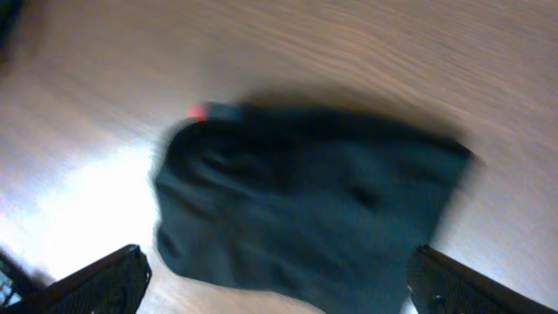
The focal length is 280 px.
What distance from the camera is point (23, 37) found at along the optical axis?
1.362ft

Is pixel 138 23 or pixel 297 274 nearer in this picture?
pixel 297 274

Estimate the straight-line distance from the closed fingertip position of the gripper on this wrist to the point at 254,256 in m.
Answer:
0.19

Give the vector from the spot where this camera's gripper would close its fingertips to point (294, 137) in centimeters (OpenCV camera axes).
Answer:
(1.5, -5.0, 14.4)

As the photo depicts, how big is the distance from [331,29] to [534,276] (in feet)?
0.88

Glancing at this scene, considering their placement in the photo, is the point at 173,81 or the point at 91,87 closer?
the point at 173,81

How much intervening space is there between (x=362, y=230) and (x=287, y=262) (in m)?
0.08

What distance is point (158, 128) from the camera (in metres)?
0.34

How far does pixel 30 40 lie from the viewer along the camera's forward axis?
41.1 centimetres

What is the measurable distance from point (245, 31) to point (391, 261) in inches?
10.03

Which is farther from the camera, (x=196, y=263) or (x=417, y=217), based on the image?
(x=196, y=263)

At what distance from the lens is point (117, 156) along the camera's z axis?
37.4 cm

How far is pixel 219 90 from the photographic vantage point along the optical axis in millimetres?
310

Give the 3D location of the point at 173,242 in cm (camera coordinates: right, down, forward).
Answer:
(-10.3, 8.7, 28.5)

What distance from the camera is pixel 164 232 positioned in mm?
288

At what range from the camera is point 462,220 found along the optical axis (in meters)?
0.24

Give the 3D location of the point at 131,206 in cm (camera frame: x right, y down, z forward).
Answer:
(-19.3, 6.7, 37.3)

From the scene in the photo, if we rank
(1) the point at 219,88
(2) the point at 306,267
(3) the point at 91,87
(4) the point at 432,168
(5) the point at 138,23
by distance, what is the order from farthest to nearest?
(3) the point at 91,87 > (5) the point at 138,23 > (1) the point at 219,88 > (2) the point at 306,267 > (4) the point at 432,168

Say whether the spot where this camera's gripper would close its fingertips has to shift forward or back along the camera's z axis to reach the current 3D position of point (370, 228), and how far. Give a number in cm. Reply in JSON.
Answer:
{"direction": "forward", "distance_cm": 12.6}

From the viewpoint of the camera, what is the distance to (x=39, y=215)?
0.45 meters

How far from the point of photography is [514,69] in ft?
0.71

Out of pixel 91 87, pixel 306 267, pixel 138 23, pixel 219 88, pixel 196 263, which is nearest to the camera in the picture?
pixel 306 267

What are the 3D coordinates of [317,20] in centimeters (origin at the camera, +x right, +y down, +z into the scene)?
(3.9, -12.8, 26.6)

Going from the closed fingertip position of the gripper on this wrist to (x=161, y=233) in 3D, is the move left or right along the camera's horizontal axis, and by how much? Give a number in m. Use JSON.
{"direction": "left", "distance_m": 0.118}

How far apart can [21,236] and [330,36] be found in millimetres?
577

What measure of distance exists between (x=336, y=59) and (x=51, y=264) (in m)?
0.53

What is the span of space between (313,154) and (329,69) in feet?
0.30
